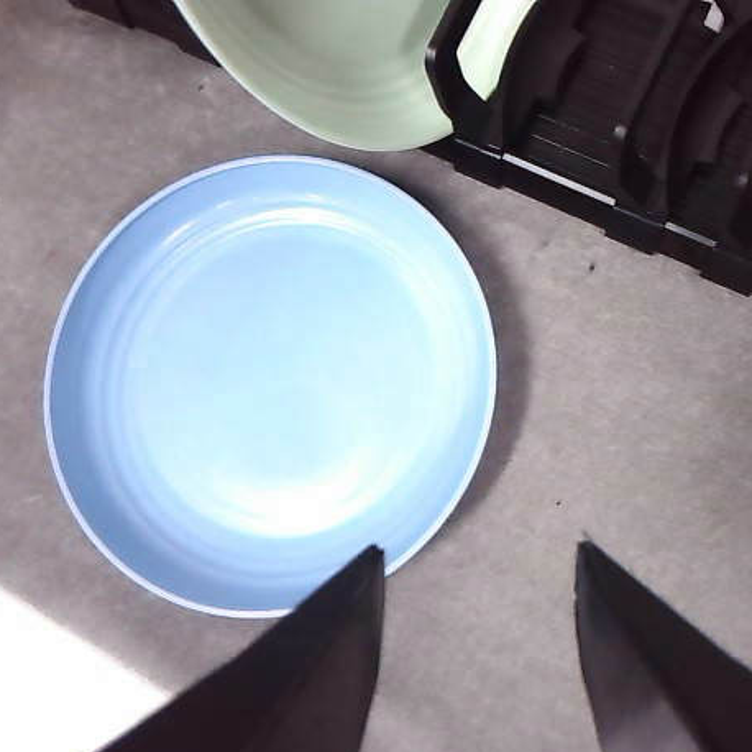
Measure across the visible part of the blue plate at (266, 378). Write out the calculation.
Actual size: about 19.9 cm
Edge pixels: (52, 463), (484, 301)
Size in the image = sqrt((484 - 52)^2 + (463 - 301)^2) = 461 px
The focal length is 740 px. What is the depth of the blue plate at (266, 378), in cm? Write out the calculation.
Distance = focal length * actual size / size in the image = 740 * 19.9 / 461 = 31.9 cm
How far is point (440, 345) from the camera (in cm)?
32.9
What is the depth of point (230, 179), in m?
0.337
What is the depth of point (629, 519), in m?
0.316
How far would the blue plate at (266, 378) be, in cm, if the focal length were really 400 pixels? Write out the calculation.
Distance = focal length * actual size / size in the image = 400 * 19.9 / 461 = 17.3 cm
